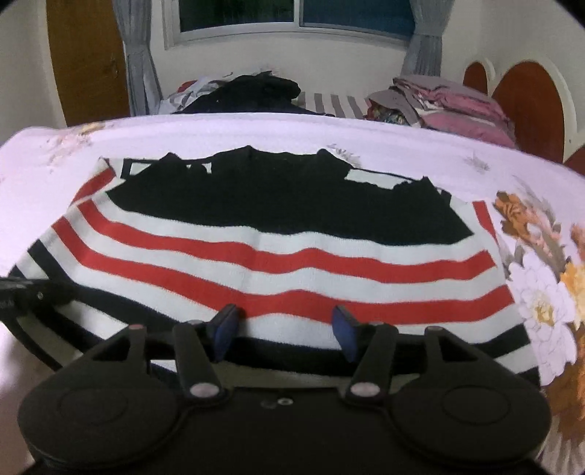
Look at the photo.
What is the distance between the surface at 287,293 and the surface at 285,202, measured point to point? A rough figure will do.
108 mm
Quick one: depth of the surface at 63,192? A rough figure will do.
291 mm
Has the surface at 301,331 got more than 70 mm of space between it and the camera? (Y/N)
Y
